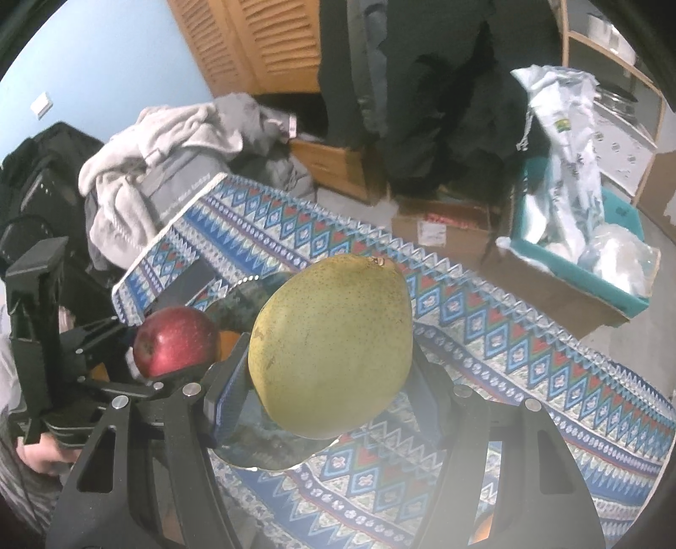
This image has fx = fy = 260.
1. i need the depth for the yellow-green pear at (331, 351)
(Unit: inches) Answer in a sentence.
The estimated depth of the yellow-green pear at (331, 351) from the camera is 2.9 inches.
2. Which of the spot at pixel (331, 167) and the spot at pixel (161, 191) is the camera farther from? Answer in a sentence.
Measured from the camera, the farther of the spot at pixel (331, 167) and the spot at pixel (161, 191) is the spot at pixel (331, 167).
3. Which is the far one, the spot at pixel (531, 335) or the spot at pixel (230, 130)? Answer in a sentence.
Between the spot at pixel (531, 335) and the spot at pixel (230, 130), the object deeper in the scene is the spot at pixel (230, 130).
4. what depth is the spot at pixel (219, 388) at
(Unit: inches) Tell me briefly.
The depth of the spot at pixel (219, 388) is 2.9 inches.
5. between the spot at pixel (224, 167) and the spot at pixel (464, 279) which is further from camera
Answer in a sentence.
Looking at the spot at pixel (224, 167) and the spot at pixel (464, 279), the one further back is the spot at pixel (224, 167).
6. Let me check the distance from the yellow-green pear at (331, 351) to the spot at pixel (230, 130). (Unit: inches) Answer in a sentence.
The straight-line distance between the yellow-green pear at (331, 351) and the spot at pixel (230, 130) is 28.2 inches.
